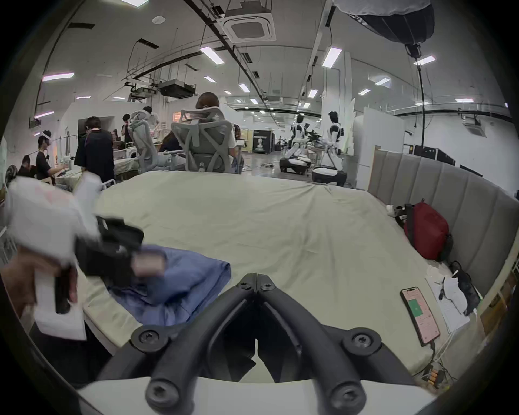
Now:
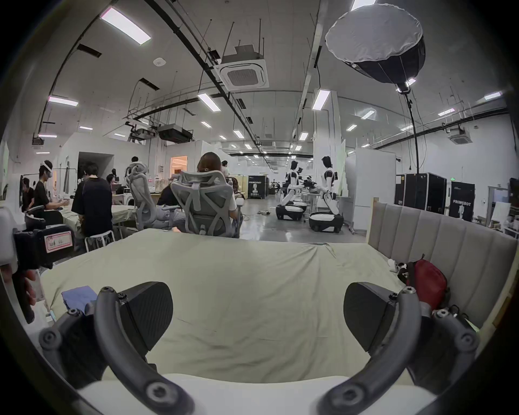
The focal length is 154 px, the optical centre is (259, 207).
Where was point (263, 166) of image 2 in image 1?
[270, 122]
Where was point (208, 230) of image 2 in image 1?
[207, 167]
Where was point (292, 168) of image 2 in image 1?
[298, 122]
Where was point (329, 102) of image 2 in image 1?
[341, 62]
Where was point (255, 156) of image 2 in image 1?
[262, 111]
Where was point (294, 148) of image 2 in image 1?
[302, 105]
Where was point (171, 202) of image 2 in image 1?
[172, 148]
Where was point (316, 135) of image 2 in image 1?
[326, 93]
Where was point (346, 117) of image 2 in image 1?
[359, 80]
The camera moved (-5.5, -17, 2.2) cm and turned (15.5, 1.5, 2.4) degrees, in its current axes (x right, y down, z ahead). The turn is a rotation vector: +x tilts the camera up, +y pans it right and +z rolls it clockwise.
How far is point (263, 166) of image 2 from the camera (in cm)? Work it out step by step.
Match in image 1: (270, 122)
Lens distortion: too large to triangulate
Depth by eye ≈ 757.1 cm
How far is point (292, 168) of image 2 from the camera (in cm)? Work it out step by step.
Match in image 1: (298, 122)
Lens distortion: too large to triangulate
Depth by eye ≈ 382.4 cm
